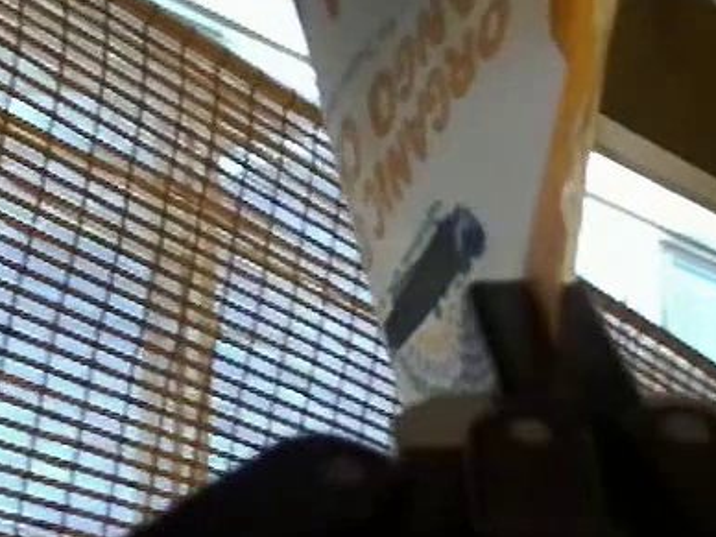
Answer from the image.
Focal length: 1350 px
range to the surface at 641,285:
2.3 m
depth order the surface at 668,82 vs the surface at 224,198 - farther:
the surface at 668,82
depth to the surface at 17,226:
1.2 m
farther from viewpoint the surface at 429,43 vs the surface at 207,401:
the surface at 207,401
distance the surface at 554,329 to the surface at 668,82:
2.2 m
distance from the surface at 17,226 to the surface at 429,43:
1.1 m
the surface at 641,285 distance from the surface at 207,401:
1.1 m
